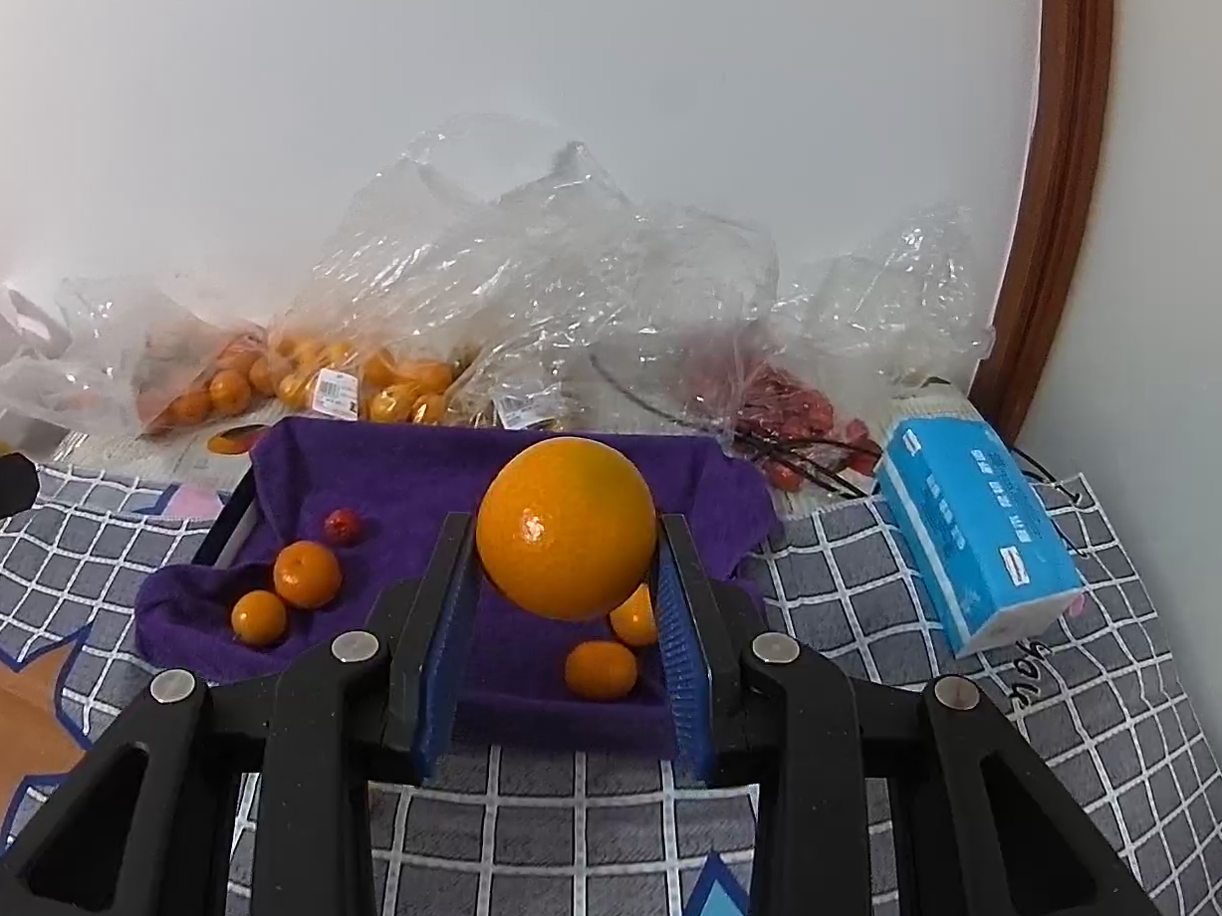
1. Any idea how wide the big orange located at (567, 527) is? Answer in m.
0.032m.
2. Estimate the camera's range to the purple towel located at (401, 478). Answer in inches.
16.7in.
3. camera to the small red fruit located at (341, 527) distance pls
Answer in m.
0.367m.
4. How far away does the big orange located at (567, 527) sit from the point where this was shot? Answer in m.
0.101m.
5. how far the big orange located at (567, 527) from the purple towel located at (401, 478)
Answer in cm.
34.7cm.
